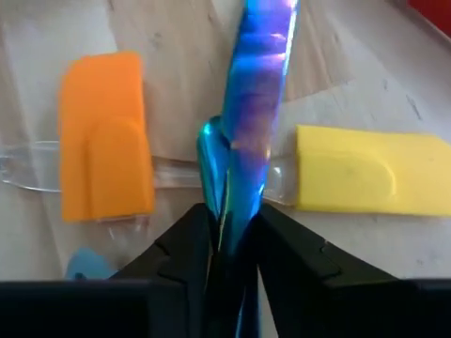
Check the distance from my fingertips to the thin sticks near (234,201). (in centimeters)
1.6 centimeters.
